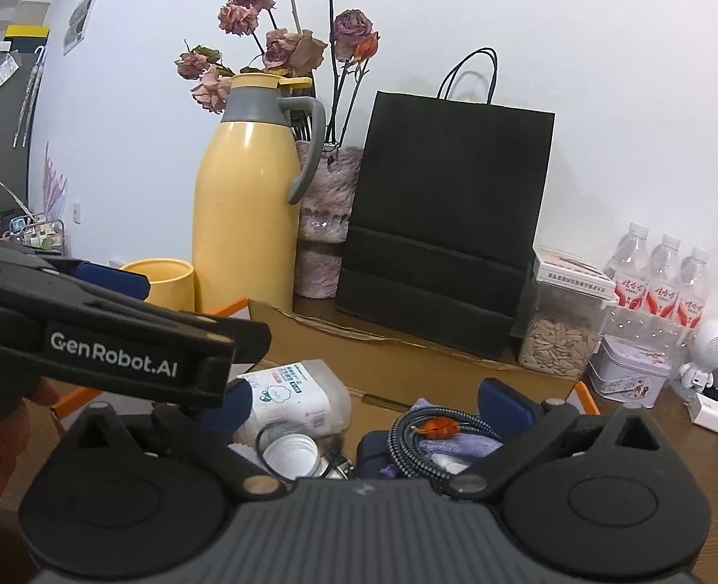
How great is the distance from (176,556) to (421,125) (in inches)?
18.99

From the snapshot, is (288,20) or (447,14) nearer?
(447,14)

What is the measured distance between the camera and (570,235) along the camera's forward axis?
0.466m

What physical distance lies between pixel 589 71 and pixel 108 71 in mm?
1460

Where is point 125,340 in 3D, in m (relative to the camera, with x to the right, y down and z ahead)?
(-0.056, 0.011, 0.071)

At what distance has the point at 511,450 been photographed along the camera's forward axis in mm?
65

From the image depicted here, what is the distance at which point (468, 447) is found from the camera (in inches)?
6.78

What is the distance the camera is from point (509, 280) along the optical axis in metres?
0.412

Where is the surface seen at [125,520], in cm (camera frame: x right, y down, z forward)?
(-3.7, 3.6, 3.8)

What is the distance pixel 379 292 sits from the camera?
1.633ft

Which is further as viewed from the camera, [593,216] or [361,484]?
[593,216]

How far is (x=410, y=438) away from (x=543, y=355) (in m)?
0.323

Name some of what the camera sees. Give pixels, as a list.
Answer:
- braided cable (415, 442)

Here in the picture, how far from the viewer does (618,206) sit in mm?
419

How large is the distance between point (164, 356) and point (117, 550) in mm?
52

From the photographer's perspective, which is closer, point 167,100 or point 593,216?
point 593,216

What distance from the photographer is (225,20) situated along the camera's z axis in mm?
409

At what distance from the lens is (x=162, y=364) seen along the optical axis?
77 millimetres
